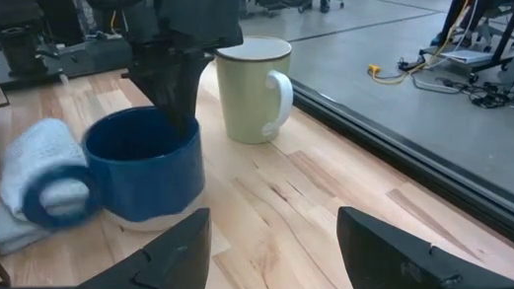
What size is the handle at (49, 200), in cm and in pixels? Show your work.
Actual size ≈ 6.3 cm
Endpoints: (23, 208), (96, 187)
Size in the image = √((96 - 23)² + (208 - 187)²) = 76 px
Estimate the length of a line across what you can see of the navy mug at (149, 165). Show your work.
Actual size ≈ 12.8 cm
Endpoints: (55, 167), (203, 165)
Size in the image = √((203 - 55)² + (167 - 165)²) = 148 px
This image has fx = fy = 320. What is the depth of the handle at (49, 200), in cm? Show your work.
Distance = focal length · actual size / size in the image = 320 · 6.3 / 76 = 26.5 cm
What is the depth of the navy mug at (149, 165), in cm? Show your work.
Distance = focal length · actual size / size in the image = 320 · 12.8 / 148 = 27.7 cm
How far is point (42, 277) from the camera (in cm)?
27.0
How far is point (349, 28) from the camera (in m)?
3.876
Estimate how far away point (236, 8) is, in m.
0.258
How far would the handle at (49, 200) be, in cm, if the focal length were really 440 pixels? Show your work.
Distance = focal length · actual size / size in the image = 440 · 6.3 / 76 = 36.5 cm
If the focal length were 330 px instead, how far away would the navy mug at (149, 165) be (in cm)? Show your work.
Distance = focal length · actual size / size in the image = 330 · 12.8 / 148 = 28.5 cm
